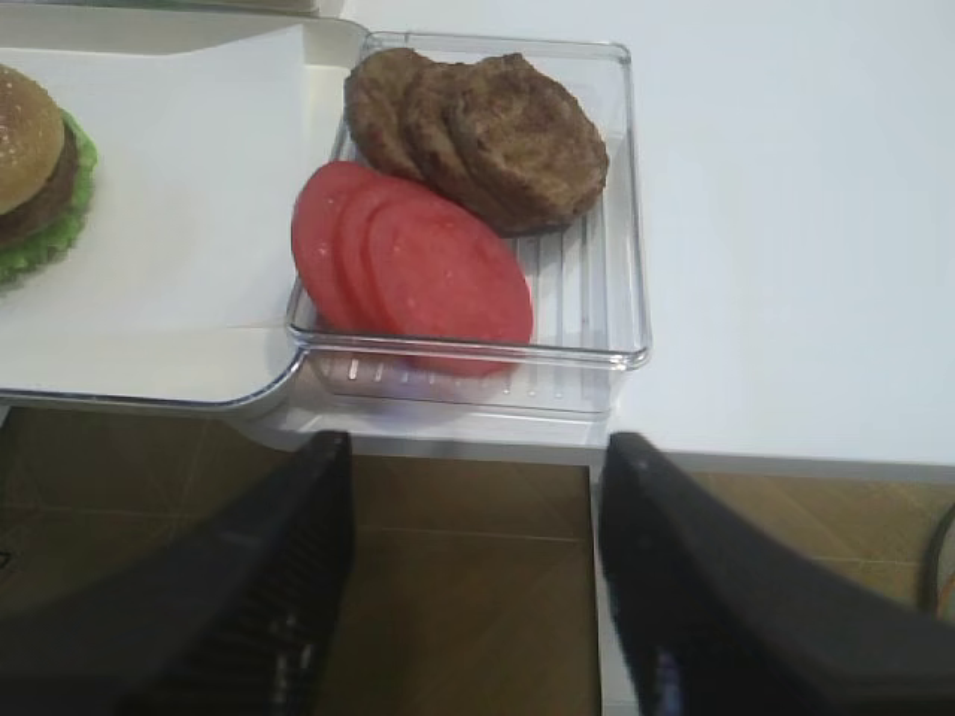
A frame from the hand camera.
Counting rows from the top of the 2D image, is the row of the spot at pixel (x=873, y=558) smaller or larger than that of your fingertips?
Larger.
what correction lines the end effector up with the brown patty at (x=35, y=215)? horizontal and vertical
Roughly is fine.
Left by 19 centimetres and up by 0 centimetres.
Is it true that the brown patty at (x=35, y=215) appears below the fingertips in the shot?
No.
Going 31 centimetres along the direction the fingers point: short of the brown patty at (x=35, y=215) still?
No.
